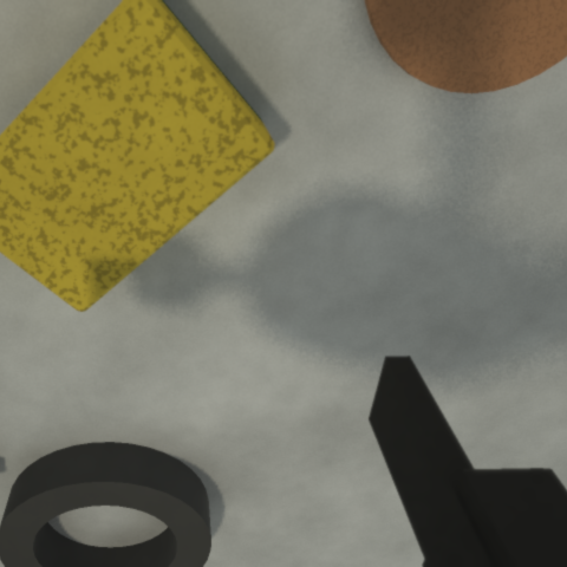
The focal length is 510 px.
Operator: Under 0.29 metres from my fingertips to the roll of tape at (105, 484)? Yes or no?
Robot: Yes.
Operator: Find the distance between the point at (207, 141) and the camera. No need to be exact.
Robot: Around 0.16 metres.
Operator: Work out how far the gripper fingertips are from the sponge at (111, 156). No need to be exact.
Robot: Around 0.08 metres.
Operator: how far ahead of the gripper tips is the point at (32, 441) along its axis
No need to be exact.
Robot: Around 0.09 metres.
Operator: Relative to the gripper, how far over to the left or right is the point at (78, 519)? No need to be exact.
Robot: 0.07 metres left.
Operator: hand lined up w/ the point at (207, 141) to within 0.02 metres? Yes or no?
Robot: No.
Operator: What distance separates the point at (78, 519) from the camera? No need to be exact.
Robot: Around 0.30 metres.
